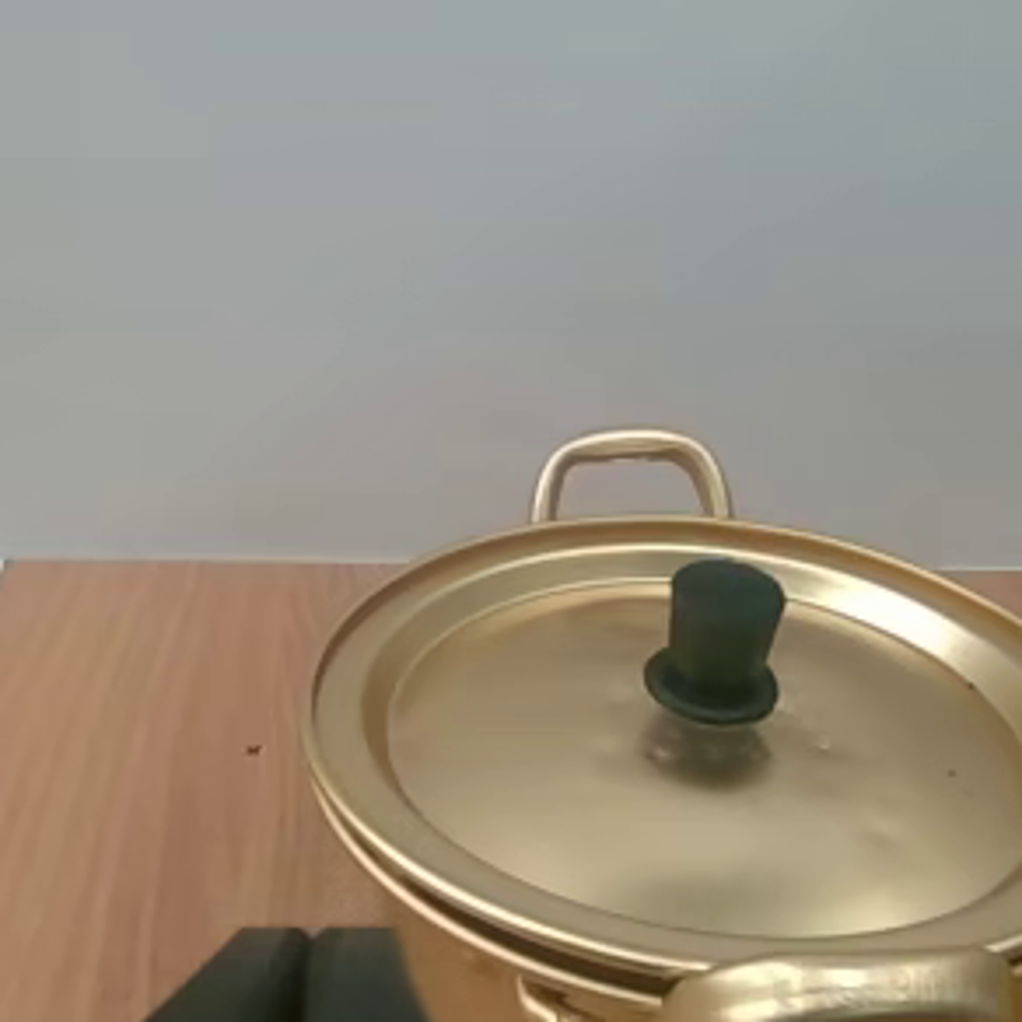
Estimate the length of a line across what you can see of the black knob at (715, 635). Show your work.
Actual span ≈ 3.3 cm
Opposite edges: (706, 723), (724, 560)
Apparent span = √((724 - 706)² + (723 - 560)²) = 164 px
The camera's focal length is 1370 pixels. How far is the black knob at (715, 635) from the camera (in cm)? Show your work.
Depth = focal length × actual span / apparent span = 1370 × 3.3 / 164 = 27.6 cm
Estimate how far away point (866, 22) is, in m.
0.396
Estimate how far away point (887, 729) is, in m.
0.279
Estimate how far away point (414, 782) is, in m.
0.266
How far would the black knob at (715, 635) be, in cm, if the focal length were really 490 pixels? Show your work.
Depth = focal length × actual span / apparent span = 490 × 3.3 / 164 = 9.9 cm
